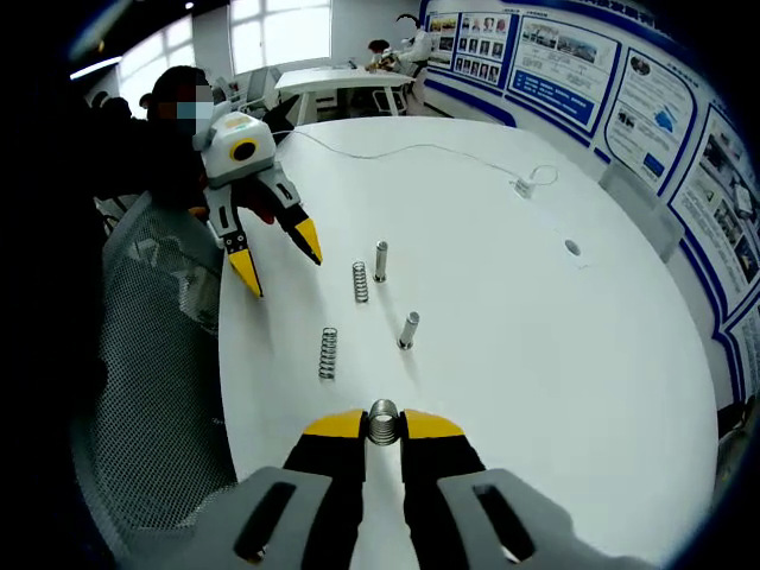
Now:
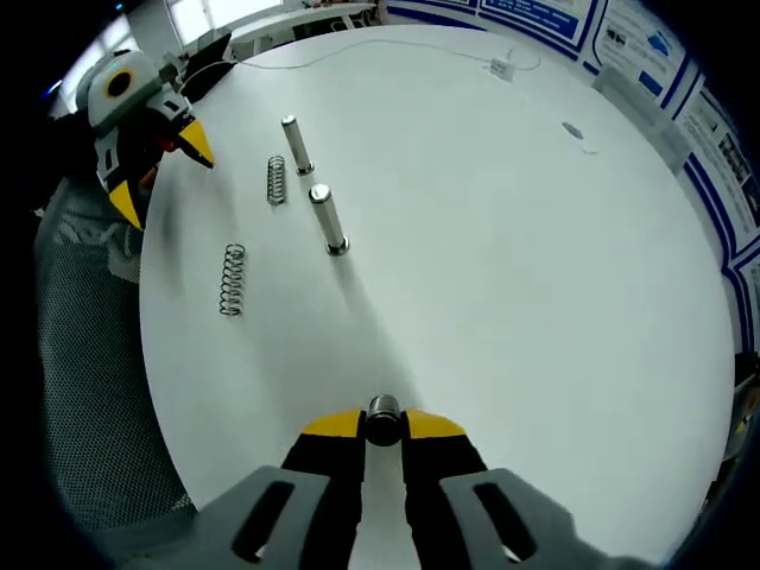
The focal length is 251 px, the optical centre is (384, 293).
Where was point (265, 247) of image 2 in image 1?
[351, 333]
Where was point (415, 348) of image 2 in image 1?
[449, 412]
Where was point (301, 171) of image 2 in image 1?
[377, 278]
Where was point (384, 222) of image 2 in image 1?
[435, 330]
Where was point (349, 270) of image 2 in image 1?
[412, 361]
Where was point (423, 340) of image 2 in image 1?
[454, 407]
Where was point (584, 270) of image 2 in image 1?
[561, 365]
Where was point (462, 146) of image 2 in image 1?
[489, 272]
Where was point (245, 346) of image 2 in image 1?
[333, 400]
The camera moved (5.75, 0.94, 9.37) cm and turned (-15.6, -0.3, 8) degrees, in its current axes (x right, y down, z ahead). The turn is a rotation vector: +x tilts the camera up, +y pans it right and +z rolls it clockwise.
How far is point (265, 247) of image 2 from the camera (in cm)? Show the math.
Same point in image 1: (351, 333)
Lens distortion: too large to triangulate
Estimated depth: about 17.2 cm
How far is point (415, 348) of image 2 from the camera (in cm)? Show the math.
Same point in image 1: (449, 412)
Lens distortion: too large to triangulate
Estimated depth: about 14.9 cm
